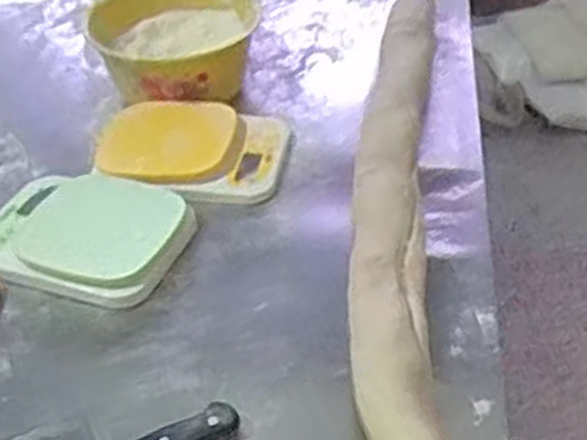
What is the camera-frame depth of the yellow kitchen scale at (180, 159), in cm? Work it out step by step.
Opposite edges: (105, 123), (281, 172)
Physical size across the line of sight ≈ 19.8 cm
Size in pixels = √((281 - 105)² + (172 - 123)²) = 183 px
Focal length ≈ 830 px
Distance from the camera = focal length · physical size / size in pixels = 830 · 19.8 / 183 = 89.8 cm
